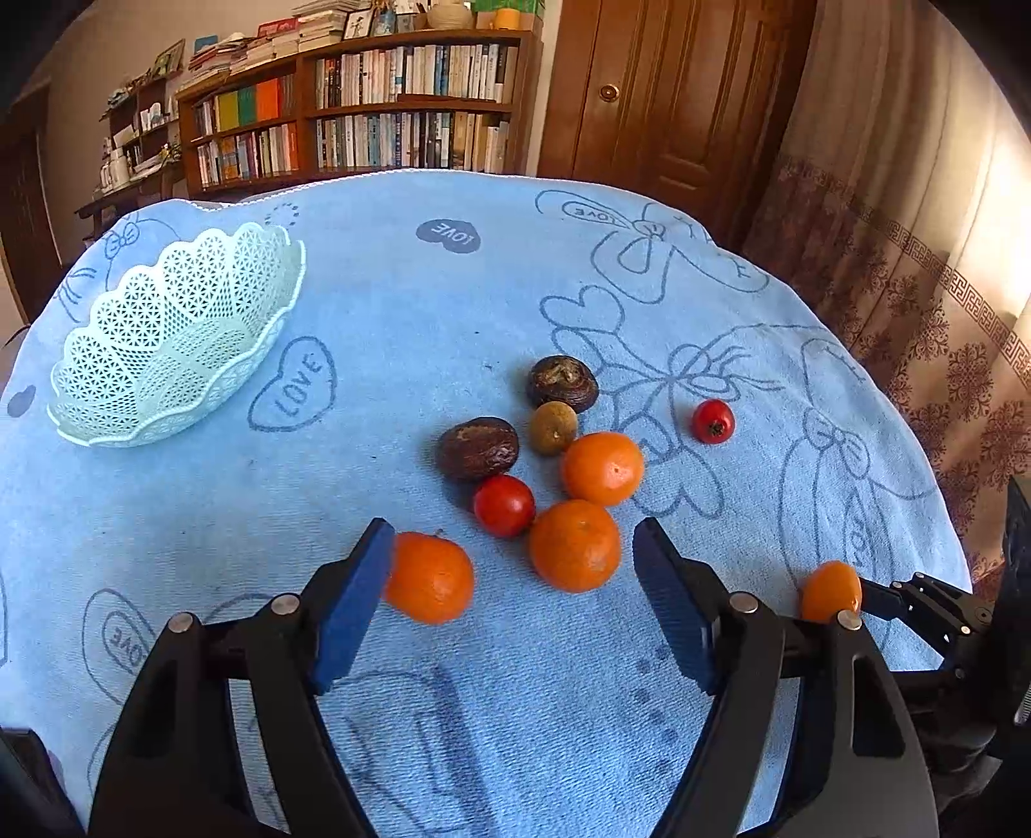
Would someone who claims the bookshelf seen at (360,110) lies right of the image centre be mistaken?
yes
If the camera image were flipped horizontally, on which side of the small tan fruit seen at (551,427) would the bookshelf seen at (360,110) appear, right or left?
right
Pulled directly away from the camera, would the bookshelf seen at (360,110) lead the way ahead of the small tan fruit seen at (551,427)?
yes
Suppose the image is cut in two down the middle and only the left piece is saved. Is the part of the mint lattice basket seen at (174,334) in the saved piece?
yes
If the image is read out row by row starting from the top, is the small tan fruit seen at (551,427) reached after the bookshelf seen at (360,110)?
yes
